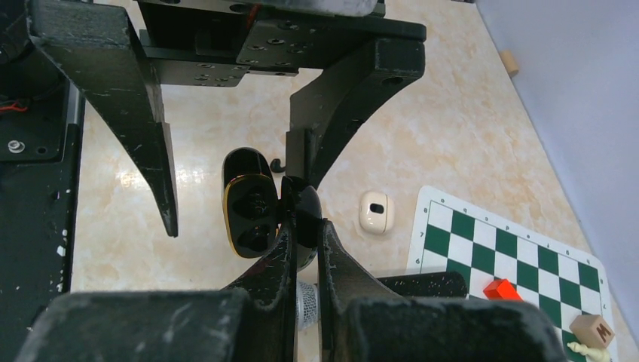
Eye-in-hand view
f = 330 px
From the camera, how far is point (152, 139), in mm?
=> It's roughly 125 mm from the lens.
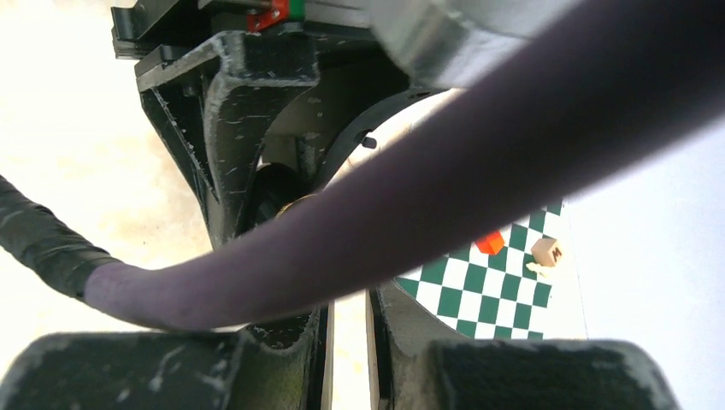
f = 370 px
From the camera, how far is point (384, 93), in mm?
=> It's roughly 116 mm from the lens.
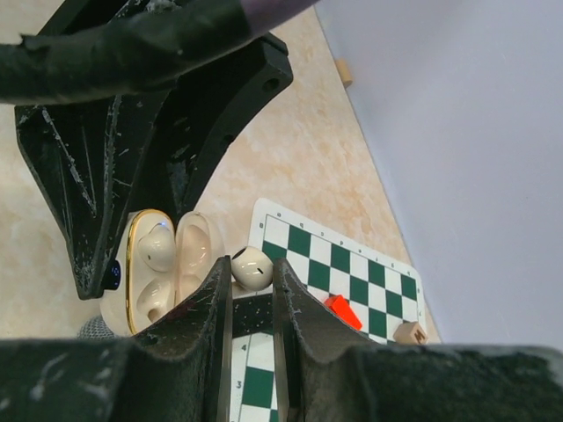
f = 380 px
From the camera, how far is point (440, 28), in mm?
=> It's roughly 613 mm from the lens.
